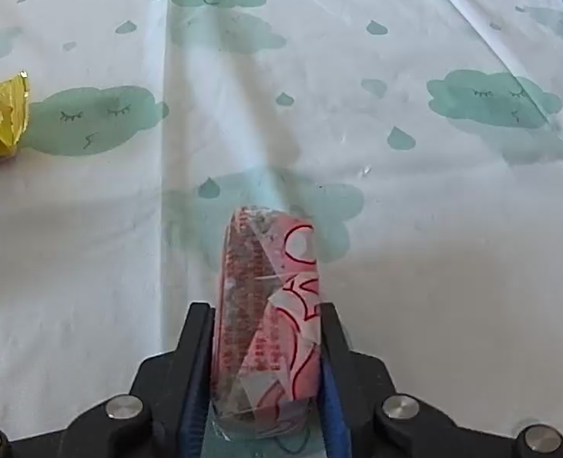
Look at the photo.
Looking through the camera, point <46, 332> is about 127 millimetres away.
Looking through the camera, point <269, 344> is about 99 millimetres away.
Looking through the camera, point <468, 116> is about 191 millimetres away.
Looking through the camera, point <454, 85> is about 204 millimetres away.
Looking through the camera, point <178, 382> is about 86 millimetres away.
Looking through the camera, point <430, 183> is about 168 millimetres away.
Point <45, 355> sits 123 millimetres from the camera.
